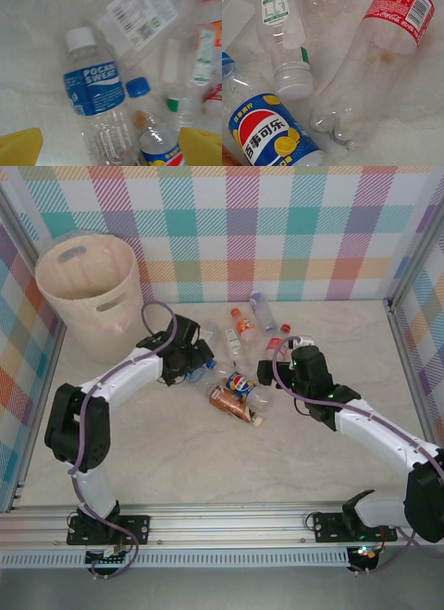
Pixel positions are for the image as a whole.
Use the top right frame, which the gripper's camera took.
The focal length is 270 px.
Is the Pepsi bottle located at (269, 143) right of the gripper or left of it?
left
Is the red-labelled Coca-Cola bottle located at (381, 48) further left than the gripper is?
no
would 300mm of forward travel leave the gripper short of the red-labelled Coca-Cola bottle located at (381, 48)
no
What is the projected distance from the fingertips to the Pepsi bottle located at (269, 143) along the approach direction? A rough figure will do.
~10cm
